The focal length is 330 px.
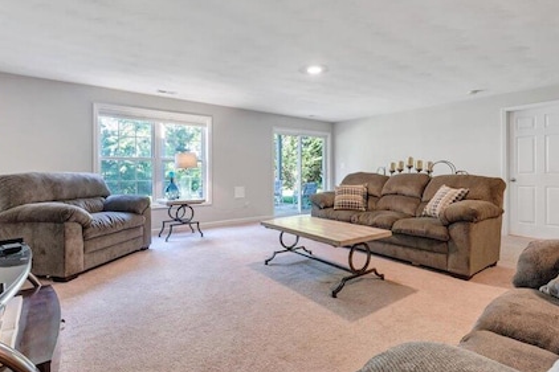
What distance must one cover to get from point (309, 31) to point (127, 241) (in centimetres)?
292

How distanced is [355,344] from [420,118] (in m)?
4.81

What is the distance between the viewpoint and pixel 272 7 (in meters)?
2.23

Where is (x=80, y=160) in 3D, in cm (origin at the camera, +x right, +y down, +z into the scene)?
(-267, -34, 443)

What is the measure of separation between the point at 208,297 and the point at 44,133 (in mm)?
3274

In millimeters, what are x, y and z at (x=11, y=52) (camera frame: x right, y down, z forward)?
(-2608, -1309, 3183)

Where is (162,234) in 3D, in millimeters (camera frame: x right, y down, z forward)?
(-1760, 734, 4987)

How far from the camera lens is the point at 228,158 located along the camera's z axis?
19.0 ft

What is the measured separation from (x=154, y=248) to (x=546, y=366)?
13.0ft

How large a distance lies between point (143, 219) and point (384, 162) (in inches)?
175

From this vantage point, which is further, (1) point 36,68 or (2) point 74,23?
(1) point 36,68

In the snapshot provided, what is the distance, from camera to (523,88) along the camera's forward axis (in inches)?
170

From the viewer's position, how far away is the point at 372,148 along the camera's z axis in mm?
6478

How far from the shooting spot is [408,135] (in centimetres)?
586

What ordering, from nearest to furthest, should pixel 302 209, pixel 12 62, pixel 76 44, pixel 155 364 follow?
pixel 155 364 → pixel 76 44 → pixel 12 62 → pixel 302 209

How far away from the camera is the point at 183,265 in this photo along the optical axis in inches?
134

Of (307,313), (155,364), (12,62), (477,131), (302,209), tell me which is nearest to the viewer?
(155,364)

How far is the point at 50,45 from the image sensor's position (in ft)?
9.83

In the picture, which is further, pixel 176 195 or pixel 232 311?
pixel 176 195

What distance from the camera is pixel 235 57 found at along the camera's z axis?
324 cm

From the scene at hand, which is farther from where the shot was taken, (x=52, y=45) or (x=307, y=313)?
(x=52, y=45)

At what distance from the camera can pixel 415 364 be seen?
2.07 feet

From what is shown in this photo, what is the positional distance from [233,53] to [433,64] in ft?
6.91
